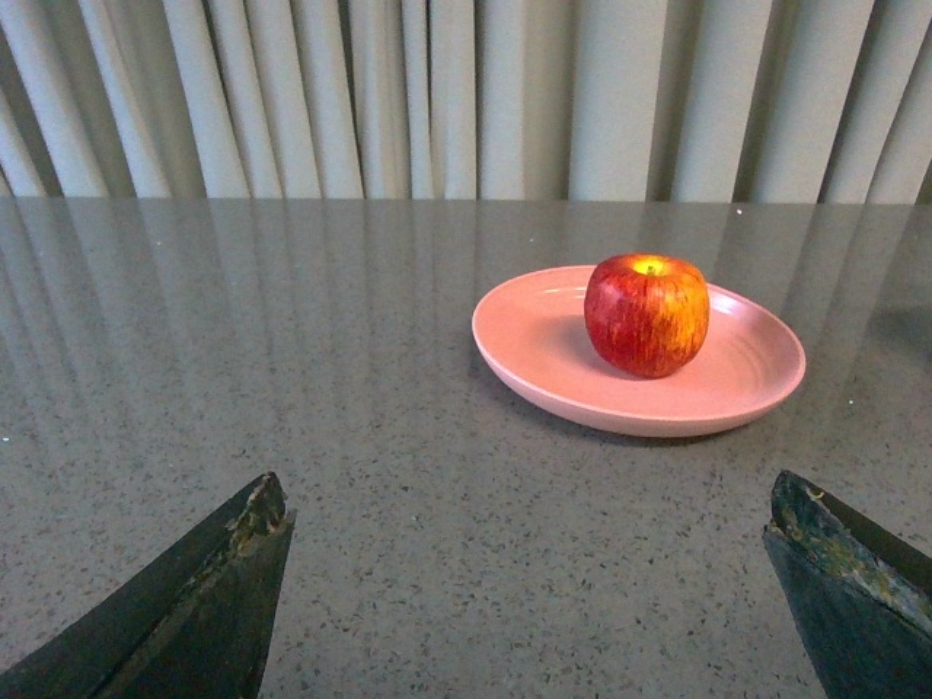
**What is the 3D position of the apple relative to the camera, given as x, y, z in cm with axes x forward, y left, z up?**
(31.0, -9.6, 2.7)

